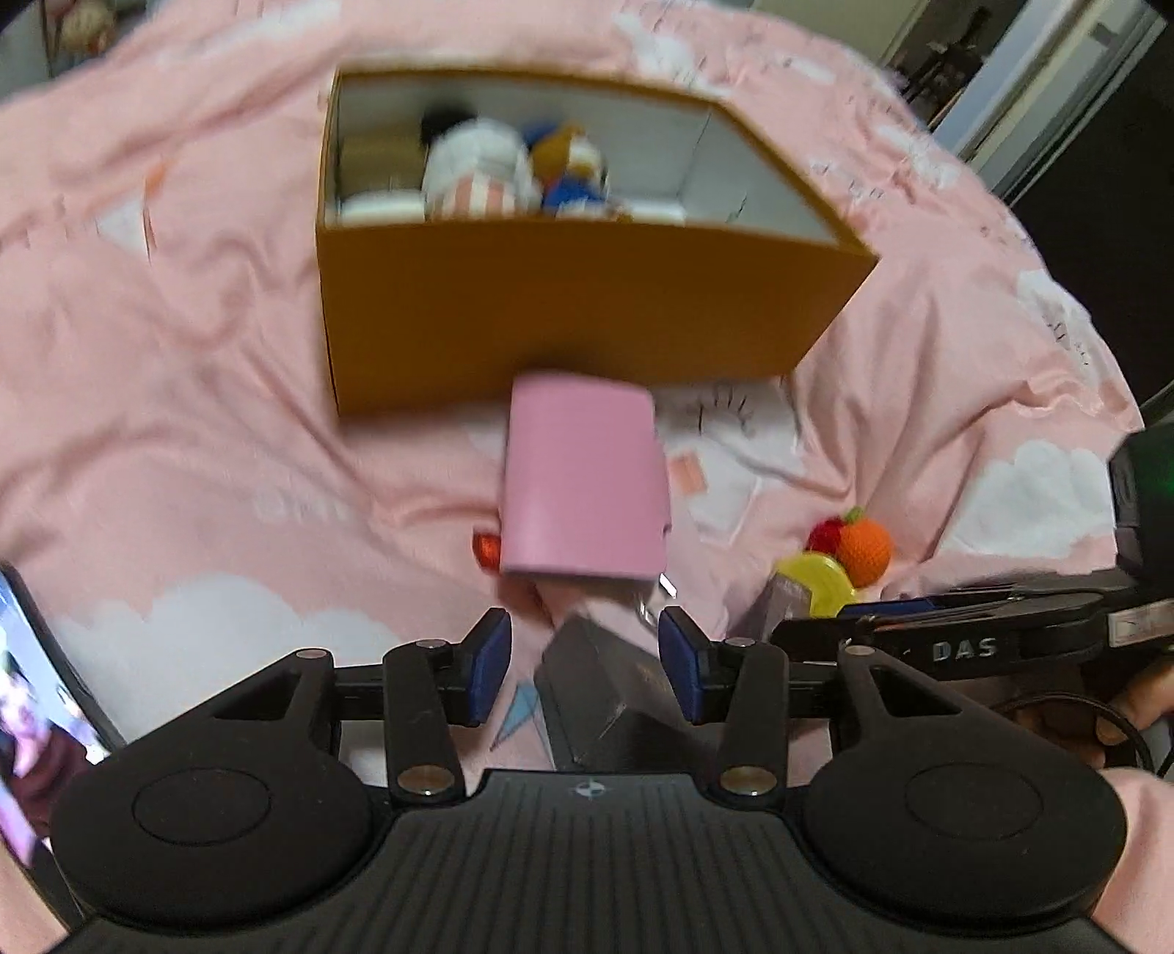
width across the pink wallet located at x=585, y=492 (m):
0.075
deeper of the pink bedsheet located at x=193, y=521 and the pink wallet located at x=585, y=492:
pink wallet
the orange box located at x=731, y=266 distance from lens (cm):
24.1
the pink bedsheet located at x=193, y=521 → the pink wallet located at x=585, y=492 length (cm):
15.8
